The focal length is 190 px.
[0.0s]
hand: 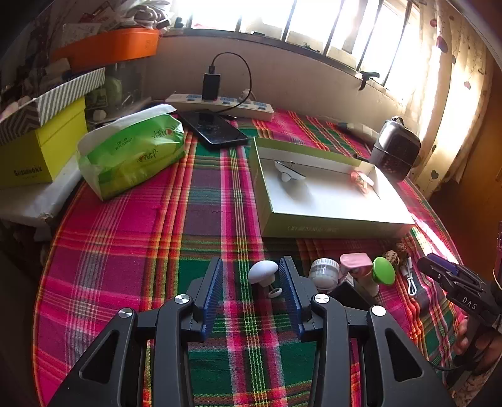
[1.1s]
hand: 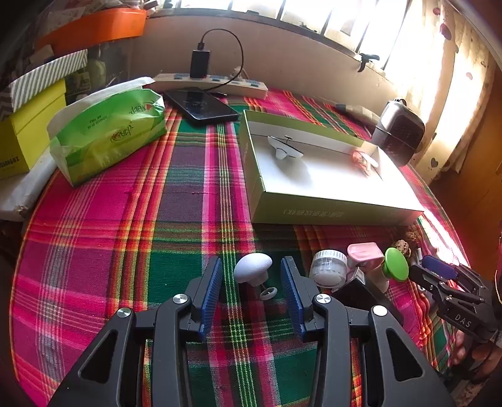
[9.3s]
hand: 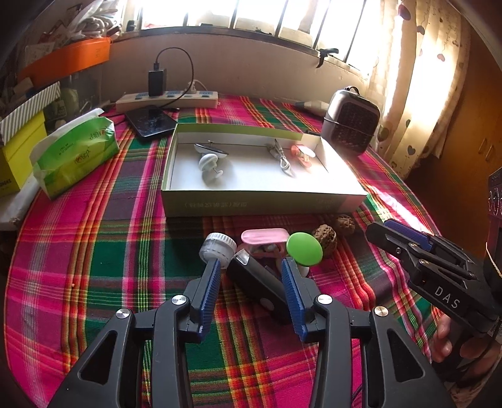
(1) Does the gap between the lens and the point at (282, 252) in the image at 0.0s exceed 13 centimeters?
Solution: yes
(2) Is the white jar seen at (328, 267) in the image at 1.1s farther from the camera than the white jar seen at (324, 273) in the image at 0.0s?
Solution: no
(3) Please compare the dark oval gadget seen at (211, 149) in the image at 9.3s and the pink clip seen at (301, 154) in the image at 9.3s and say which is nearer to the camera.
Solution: the dark oval gadget
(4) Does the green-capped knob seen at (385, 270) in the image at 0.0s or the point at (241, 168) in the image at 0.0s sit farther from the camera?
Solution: the point at (241, 168) in the image at 0.0s
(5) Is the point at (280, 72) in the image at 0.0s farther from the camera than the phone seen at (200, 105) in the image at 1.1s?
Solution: yes
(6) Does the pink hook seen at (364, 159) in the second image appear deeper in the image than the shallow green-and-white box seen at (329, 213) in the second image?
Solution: yes
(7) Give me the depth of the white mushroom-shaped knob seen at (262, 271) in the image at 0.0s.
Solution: 14.1 centimeters
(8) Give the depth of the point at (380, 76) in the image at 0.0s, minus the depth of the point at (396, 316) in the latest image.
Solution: 31.1 centimeters
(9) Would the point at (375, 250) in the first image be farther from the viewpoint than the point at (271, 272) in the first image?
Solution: yes
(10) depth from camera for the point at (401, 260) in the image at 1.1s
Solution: 13.0 centimeters
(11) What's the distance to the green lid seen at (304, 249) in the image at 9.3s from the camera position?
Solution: 15.4 centimeters
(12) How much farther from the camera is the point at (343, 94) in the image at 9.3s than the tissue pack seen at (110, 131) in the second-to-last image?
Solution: 14.3 centimeters
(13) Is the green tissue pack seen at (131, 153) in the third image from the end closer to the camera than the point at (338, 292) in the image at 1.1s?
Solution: no
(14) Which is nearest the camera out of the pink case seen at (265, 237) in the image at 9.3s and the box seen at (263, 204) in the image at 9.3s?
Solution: the pink case
